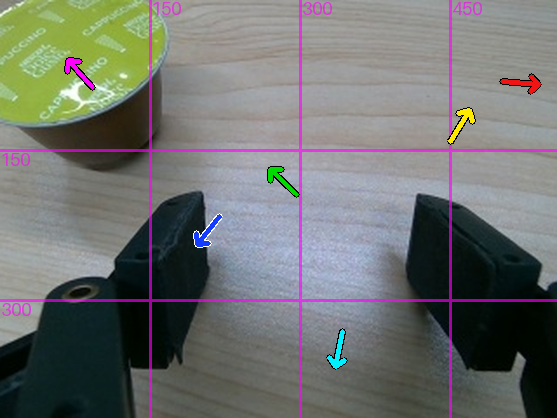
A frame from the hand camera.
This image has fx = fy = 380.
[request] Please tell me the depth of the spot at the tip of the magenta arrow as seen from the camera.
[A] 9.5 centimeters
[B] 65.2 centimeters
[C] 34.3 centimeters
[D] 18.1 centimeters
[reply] A
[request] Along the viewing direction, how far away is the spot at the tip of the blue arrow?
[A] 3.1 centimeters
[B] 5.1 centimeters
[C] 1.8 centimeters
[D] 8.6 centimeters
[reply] D
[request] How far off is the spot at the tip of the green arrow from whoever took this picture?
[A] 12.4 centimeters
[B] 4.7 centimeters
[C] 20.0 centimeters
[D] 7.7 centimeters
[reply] A
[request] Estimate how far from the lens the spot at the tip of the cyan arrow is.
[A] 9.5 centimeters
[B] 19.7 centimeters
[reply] A
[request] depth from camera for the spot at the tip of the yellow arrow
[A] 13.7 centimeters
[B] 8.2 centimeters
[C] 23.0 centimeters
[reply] A
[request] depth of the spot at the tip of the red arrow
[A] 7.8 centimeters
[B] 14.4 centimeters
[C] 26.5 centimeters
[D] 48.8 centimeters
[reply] B
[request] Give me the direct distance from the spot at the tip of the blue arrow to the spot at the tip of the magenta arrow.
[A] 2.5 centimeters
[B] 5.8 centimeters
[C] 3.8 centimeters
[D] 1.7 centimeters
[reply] B
